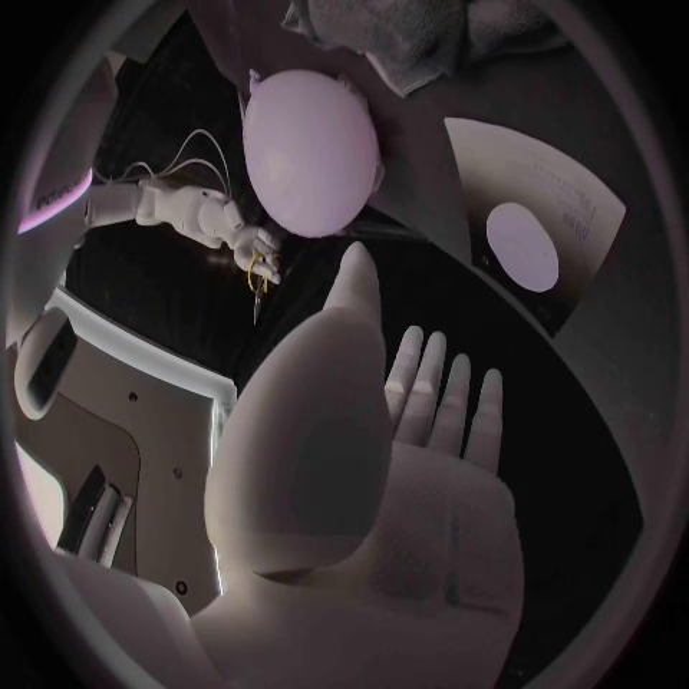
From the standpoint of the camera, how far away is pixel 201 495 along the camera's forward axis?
0.937m

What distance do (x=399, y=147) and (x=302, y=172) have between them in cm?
13.8

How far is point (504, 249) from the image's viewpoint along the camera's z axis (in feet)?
0.563

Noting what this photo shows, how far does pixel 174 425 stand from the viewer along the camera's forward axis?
40.96 inches

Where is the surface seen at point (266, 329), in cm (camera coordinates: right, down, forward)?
(-65.1, -9.7, 151.4)

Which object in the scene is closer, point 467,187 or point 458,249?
point 467,187

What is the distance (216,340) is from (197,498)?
100.3 cm

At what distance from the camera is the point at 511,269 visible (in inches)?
7.13

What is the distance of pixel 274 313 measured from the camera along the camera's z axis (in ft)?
4.825

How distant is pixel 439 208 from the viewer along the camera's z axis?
24.2cm

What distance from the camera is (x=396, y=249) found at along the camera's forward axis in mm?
784

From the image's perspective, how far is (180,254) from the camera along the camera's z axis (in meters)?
1.015

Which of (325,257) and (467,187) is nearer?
(467,187)

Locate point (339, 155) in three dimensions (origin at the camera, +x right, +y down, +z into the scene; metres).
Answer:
(-0.007, -0.161, 0.173)

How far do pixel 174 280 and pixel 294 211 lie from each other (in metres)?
1.479

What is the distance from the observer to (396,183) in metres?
0.295

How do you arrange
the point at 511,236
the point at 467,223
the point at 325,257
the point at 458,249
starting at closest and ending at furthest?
1. the point at 511,236
2. the point at 467,223
3. the point at 458,249
4. the point at 325,257

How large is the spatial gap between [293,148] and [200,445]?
1.598 m

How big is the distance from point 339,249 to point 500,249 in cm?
101.8

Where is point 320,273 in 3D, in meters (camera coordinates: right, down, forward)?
(-0.160, -0.356, 1.191)

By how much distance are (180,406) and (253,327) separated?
2.659ft

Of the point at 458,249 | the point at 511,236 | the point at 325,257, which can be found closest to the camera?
the point at 511,236

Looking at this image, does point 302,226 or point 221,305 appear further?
point 221,305
